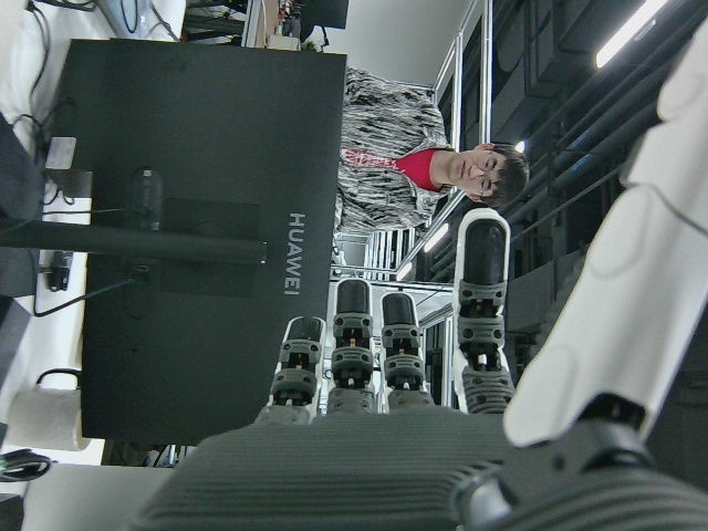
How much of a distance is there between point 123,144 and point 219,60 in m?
0.17

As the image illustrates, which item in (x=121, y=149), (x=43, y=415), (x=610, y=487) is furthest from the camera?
(x=43, y=415)

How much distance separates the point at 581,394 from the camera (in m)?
0.09

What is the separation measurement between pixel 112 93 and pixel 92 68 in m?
0.13

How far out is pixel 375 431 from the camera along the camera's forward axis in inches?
4.57

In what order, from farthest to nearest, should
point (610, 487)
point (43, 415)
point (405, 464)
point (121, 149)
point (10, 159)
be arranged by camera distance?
point (43, 415)
point (121, 149)
point (10, 159)
point (405, 464)
point (610, 487)

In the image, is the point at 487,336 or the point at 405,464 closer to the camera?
the point at 405,464

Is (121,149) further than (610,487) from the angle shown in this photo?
Yes

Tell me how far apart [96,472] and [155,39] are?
0.83 meters

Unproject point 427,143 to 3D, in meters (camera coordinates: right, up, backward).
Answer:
(0.244, 0.428, -1.745)

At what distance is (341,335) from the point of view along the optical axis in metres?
0.23

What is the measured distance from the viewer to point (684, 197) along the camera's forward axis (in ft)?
0.29

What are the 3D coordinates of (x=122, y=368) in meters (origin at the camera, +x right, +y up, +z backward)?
(-0.306, -0.131, -0.671)

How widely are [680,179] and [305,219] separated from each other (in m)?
0.59

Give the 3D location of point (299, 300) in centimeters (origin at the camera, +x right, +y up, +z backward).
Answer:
(-7.3, -4.0, -66.6)

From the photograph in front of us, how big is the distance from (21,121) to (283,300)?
40.8 cm

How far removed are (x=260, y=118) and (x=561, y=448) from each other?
2.084 feet

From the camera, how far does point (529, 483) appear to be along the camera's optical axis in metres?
0.09

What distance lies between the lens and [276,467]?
0.344 feet

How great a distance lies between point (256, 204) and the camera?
66.0cm

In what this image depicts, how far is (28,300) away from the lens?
70.9 cm

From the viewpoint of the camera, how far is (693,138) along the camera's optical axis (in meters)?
0.09

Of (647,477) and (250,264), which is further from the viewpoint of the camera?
(250,264)
